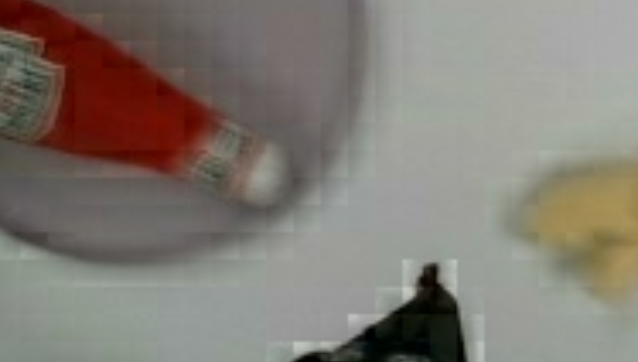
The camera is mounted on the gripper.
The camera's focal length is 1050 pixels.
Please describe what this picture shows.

The picture shows a red ketchup bottle with a white cap lying on a round greyish plate on a pale surface, with a blurry yellow object at the right edge and a dark, pointed gripper part at the bottom.

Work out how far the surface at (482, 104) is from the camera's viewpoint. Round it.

0.56 metres

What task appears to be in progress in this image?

The gripper may be handling items on or around a plate, although the exact task is unclear.

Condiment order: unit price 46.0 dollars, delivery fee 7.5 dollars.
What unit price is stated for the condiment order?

46.0 dollars

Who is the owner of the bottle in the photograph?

The photograph cannot show that.

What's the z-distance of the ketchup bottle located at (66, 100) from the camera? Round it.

0.54 metres

